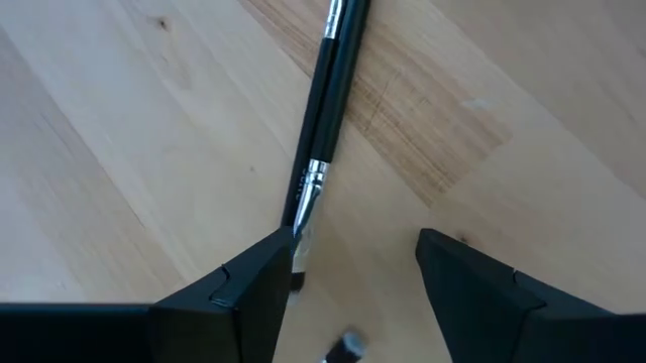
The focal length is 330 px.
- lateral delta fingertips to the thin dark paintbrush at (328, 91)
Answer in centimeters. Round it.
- 1 centimeter left.
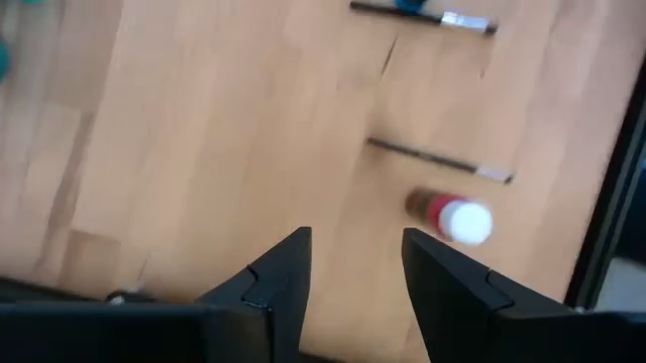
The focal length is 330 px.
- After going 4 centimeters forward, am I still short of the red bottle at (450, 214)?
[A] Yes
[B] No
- [A]
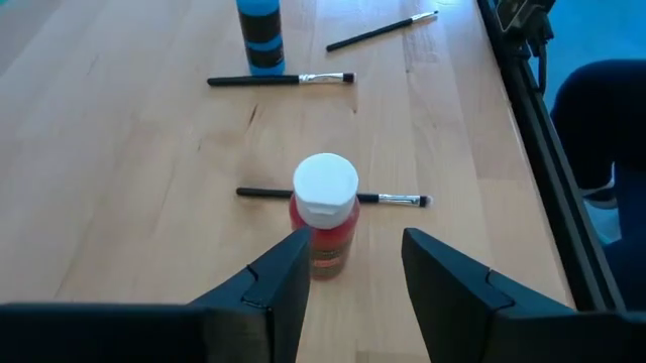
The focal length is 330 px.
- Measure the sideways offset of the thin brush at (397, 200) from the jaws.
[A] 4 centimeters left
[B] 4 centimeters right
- [B]
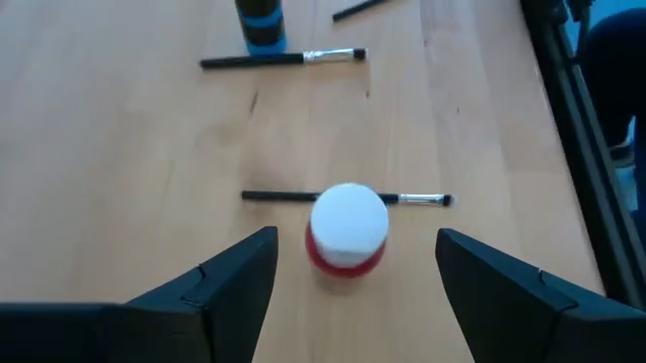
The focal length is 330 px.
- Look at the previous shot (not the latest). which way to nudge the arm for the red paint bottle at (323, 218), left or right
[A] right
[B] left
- [B]
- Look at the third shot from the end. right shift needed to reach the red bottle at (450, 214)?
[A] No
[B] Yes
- [B]
